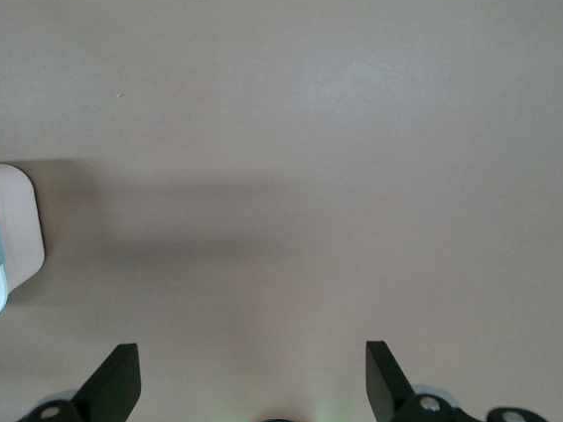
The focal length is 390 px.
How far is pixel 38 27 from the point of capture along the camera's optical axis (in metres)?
0.58

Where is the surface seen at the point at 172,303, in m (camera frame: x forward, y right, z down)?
(0.679, -0.194, 0.164)

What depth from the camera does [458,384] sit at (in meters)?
0.69

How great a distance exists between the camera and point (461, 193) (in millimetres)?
612

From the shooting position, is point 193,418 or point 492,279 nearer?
point 492,279

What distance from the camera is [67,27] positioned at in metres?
0.58

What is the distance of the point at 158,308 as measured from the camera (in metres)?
0.68

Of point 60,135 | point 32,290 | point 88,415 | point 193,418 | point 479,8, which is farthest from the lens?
point 193,418

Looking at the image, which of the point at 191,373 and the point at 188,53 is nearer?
the point at 188,53

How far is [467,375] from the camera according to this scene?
689 millimetres

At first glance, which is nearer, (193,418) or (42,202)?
(42,202)

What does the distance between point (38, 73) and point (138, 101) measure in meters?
0.16

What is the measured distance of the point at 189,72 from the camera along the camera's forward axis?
1.923ft

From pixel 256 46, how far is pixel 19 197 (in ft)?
1.40

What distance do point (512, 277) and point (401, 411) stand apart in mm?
646

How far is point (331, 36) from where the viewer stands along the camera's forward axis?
0.57 metres

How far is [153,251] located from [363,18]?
499 mm

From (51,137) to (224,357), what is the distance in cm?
48.1

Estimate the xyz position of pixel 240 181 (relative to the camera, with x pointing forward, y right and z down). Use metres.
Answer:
(0.622, -0.066, -0.048)

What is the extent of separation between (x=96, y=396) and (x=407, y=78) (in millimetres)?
581

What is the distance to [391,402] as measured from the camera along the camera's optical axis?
0.378 ft

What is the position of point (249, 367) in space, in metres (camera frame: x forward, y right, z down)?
(0.703, -0.058, 0.288)

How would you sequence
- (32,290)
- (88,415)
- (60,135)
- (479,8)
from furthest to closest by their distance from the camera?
(32,290)
(60,135)
(479,8)
(88,415)
